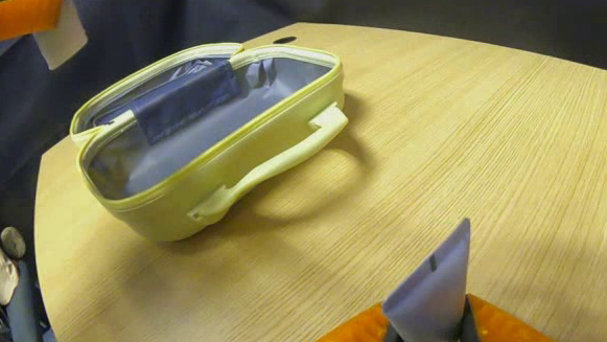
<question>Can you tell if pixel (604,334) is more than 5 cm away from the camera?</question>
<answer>Yes.</answer>
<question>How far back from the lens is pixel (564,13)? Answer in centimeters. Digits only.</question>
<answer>29.5</answer>
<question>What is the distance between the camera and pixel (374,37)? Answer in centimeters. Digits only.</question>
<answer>57.2</answer>
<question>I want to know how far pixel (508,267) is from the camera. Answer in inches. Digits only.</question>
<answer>6.9</answer>
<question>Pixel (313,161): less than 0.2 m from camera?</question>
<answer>No.</answer>
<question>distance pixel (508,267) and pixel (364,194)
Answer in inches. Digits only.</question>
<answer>5.3</answer>
